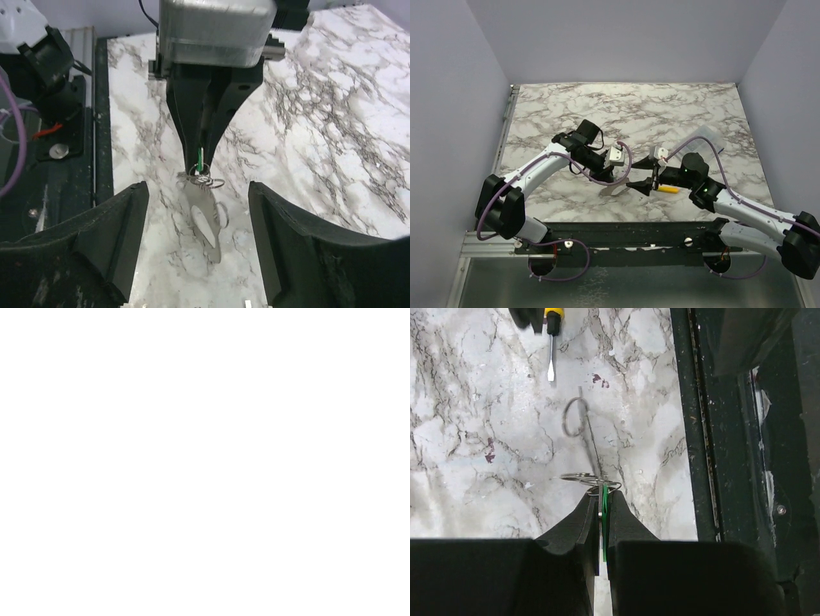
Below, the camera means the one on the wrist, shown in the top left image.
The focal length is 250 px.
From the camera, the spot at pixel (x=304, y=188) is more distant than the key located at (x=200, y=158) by 14.6 centimetres.
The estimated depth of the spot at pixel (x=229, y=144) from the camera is 41.0 centimetres.
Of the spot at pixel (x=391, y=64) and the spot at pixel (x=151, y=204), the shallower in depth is the spot at pixel (x=151, y=204).
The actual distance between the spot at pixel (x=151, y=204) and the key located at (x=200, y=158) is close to 16.5 centimetres.
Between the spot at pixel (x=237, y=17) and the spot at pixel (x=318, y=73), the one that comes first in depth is the spot at pixel (x=237, y=17).
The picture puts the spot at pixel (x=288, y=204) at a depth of 10.4 centimetres.
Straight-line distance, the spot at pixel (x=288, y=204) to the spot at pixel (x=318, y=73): 48.9 centimetres.
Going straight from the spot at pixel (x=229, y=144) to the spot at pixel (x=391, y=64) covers 41.2 centimetres.
